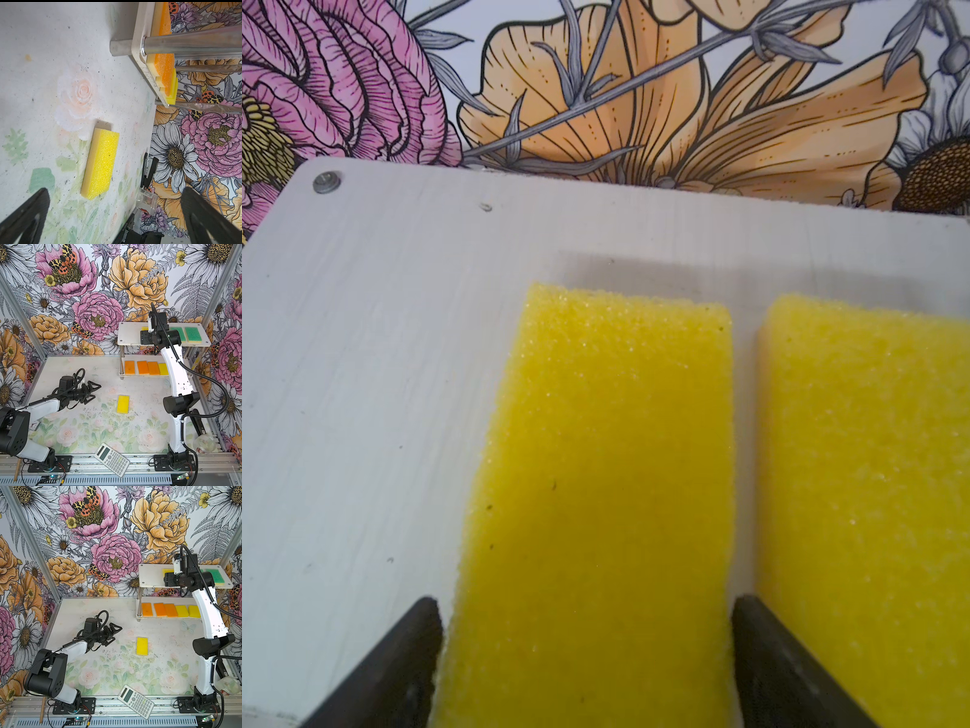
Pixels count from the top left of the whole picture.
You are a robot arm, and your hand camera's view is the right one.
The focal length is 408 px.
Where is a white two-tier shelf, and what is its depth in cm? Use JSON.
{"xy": [298, 410], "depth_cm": 13.8}
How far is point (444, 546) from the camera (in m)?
0.117
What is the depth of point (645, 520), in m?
0.102
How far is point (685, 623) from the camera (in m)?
0.093
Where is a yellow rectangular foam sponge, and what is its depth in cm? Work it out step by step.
Pixel: (601, 471)
Edge pixels: (468, 506), (735, 507)
Apparent size = sqrt((735 - 468)^2 + (507 - 506)^2) = 267 px
Physical size ≈ 6.8 cm
Distance from the camera = focal length * physical size / apparent size = 408 * 6.8 / 267 = 10.4 cm
